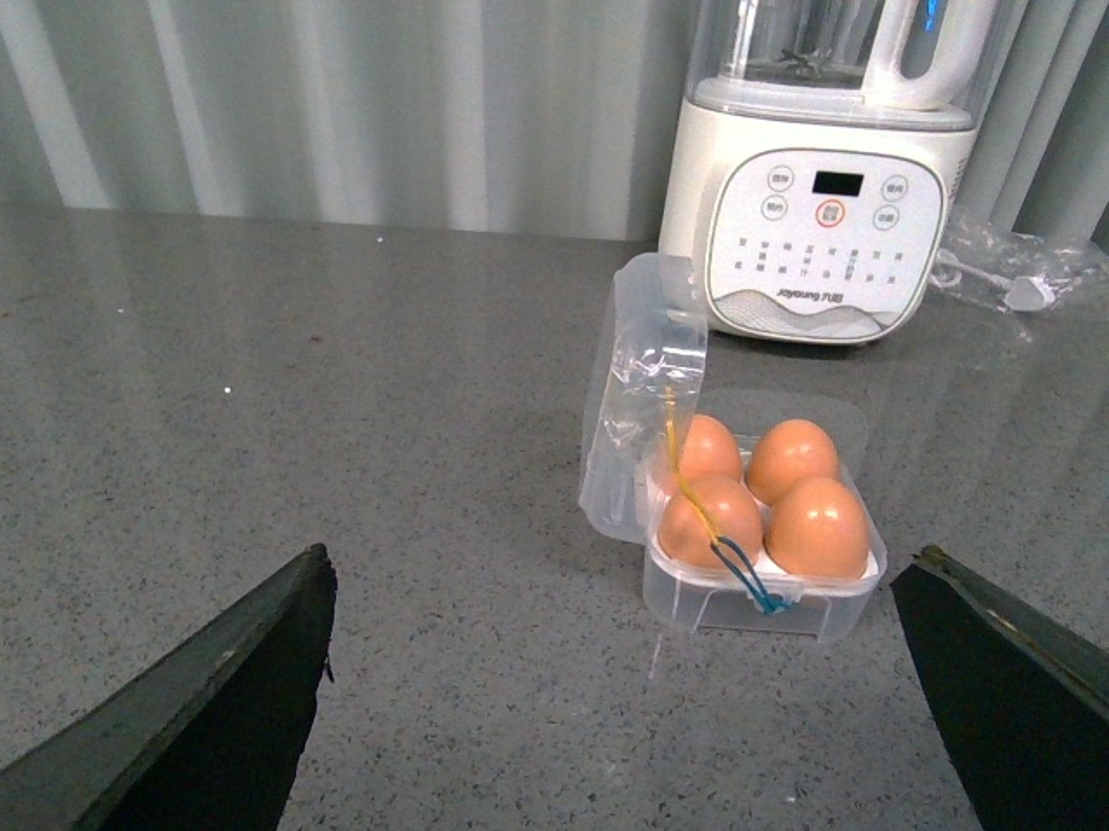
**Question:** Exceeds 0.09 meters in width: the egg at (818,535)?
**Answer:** No.

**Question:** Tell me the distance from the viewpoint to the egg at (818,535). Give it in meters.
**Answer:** Estimated at 0.273 meters.

